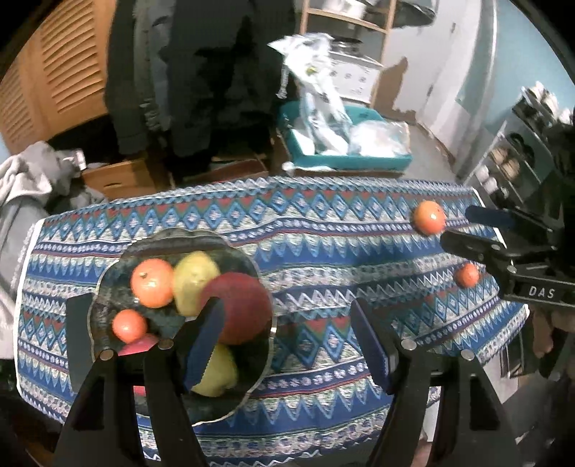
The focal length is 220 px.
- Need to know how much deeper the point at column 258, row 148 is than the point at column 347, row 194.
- 0.378 metres
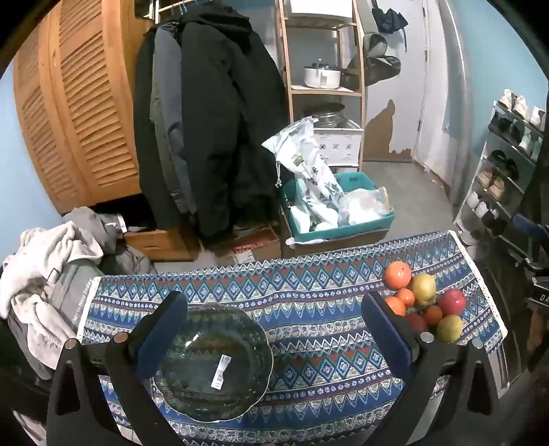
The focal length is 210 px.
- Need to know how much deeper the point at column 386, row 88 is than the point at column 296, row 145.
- 0.595 metres
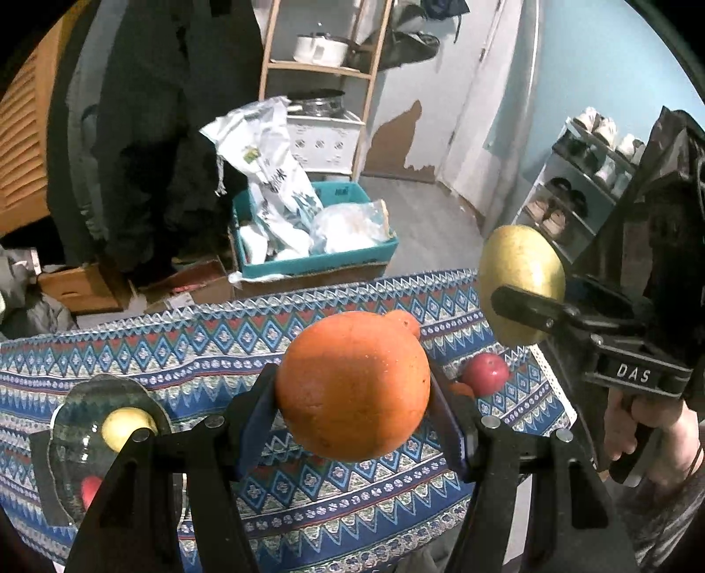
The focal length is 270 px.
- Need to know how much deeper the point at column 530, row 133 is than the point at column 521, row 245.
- 0.881 metres
